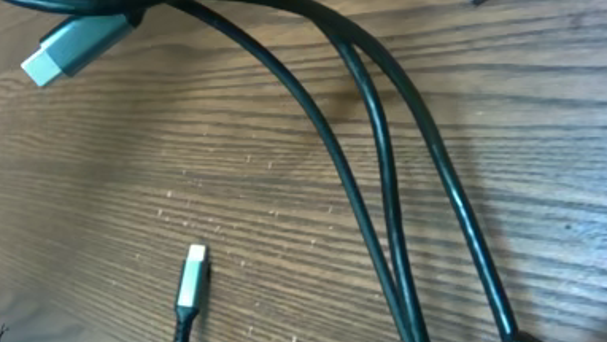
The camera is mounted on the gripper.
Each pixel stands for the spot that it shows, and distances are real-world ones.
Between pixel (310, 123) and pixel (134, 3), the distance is 9.7 cm.
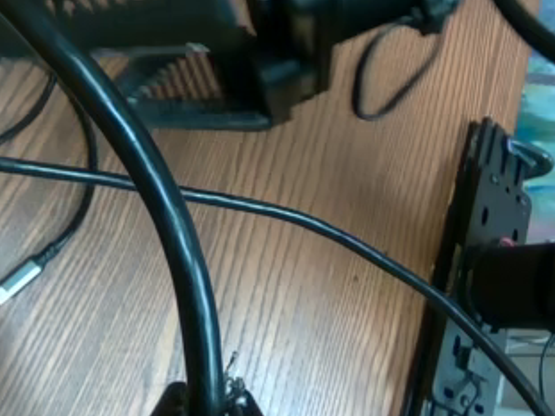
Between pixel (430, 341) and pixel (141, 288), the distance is 24.3 cm.
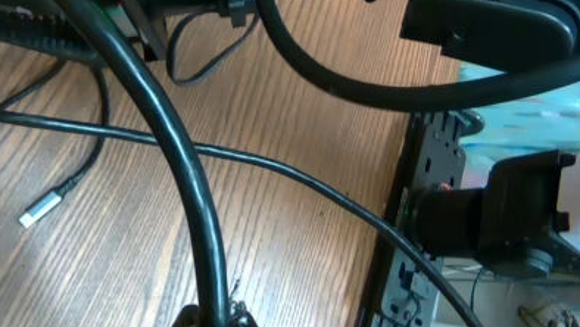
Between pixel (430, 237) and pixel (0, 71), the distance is 37.2 cm.
